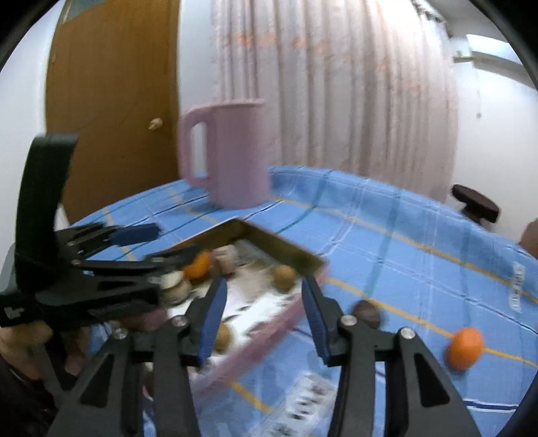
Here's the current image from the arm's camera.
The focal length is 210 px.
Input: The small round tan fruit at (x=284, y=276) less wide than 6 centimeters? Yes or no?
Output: yes
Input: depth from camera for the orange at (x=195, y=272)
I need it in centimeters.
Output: It's 21.8 centimeters away.
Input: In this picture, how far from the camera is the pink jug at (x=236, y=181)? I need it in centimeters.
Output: The depth is 39.0 centimeters.
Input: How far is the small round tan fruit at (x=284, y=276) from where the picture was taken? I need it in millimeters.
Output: Roughly 213 millimeters from the viewpoint.
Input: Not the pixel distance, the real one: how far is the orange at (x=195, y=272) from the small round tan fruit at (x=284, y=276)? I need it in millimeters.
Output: About 99 millimeters.
